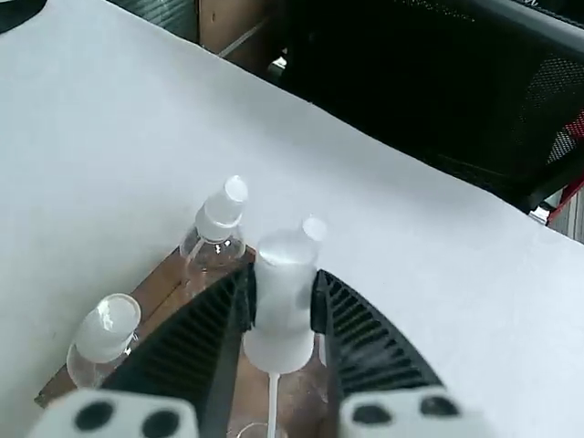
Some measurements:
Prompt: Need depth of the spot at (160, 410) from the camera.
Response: 0.075m.

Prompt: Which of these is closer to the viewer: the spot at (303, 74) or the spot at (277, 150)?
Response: The spot at (277, 150).

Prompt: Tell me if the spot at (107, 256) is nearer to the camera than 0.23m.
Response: No.

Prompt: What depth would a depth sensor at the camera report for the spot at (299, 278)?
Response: 0.138m.

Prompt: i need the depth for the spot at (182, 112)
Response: 0.467m.

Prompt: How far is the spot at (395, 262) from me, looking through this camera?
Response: 0.398m.

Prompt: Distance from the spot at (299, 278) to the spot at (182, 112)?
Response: 0.382m.

